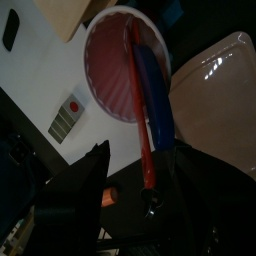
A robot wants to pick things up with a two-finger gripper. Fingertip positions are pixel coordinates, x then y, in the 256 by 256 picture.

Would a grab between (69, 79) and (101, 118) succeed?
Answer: No

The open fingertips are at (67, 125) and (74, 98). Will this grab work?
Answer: No

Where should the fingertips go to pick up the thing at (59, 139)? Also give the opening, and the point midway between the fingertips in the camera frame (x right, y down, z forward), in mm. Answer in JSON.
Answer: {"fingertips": [[57, 105], [78, 129]], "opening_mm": 58, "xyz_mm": [-135, -18, 346]}

